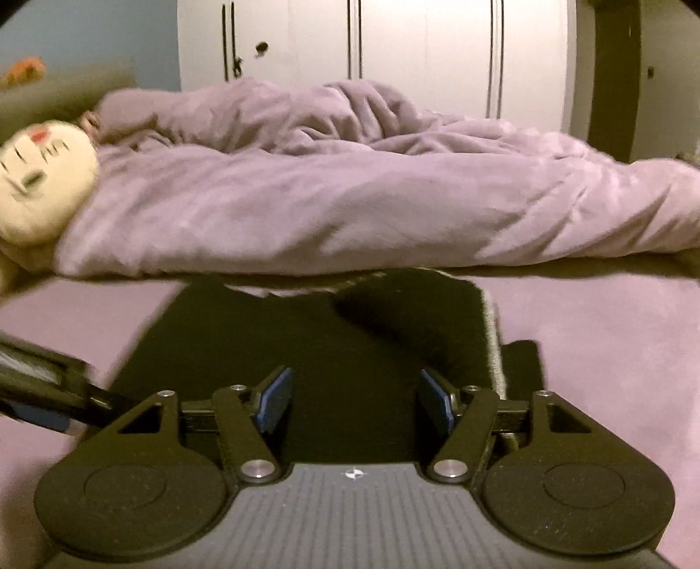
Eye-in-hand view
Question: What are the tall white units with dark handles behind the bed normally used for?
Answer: They are normally used for storing things such as clothes.

Question: distance from camera to the bunched lilac duvet at pixel x=350, y=192, in mm? No need to be exact. Reply in plain English.
Answer: The distance between the camera and the bunched lilac duvet at pixel x=350, y=192 comes out to 347 mm.

Question: Please tell me the depth of the point at x=325, y=223 as seen from the camera. Use mm. No need to be exact. Reply in plain English.
Answer: Along the camera's viewing axis, the point at x=325, y=223 is 346 mm out.

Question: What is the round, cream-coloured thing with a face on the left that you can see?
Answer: It is a plush toy.

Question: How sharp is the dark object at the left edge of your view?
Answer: Blurry and out of focus.

Question: Give the depth of the point at x=555, y=209 relative to the camera. Use mm. No need to be exact. Reply in plain English.
Answer: Along the camera's viewing axis, the point at x=555, y=209 is 336 mm out.

Question: Guess how far the point at x=291, y=100 is from the lens. Use mm. No need to be exact. Reply in plain English.
Answer: The z-distance from the camera to the point at x=291, y=100 is 584 mm.

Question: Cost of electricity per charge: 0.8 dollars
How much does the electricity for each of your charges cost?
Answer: Each charge costs 0.8 dollars in electricity.

